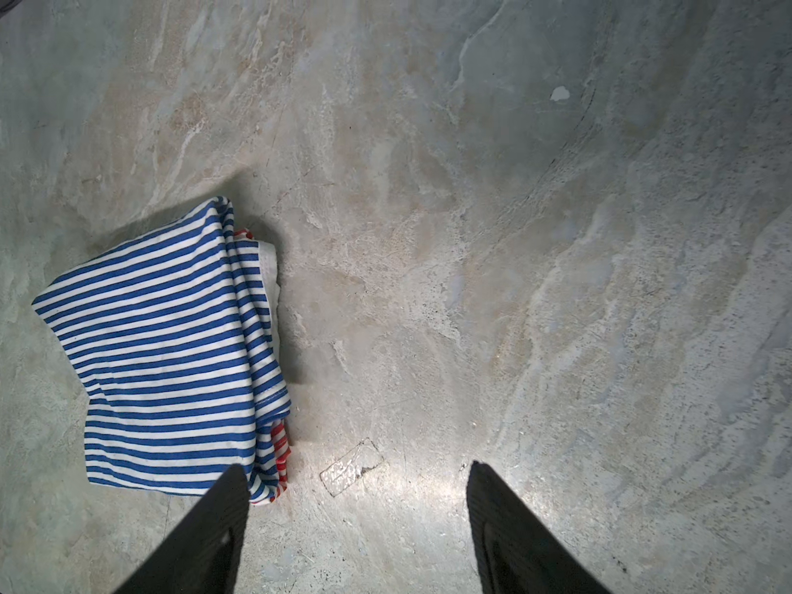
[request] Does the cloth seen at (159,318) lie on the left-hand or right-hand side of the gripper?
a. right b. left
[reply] b.
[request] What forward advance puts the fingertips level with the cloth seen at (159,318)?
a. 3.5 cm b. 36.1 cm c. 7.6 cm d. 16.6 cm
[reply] d.
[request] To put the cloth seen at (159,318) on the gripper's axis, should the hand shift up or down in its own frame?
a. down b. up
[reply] a.
